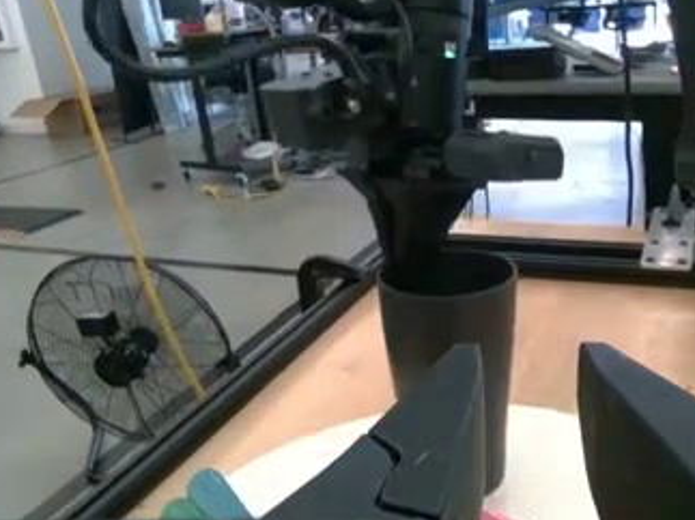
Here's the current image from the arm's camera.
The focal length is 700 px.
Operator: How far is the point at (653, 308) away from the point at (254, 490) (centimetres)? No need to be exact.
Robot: Roughly 41 centimetres.
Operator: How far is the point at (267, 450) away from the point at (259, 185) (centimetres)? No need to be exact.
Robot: Roughly 460 centimetres.
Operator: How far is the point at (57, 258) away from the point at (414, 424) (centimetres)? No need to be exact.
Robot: Roughly 424 centimetres.
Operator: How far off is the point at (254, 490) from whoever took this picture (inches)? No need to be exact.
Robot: Roughly 19 inches.
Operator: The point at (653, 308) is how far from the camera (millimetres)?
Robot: Roughly 654 millimetres.
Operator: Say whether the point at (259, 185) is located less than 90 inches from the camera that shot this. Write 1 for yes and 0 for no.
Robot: 0
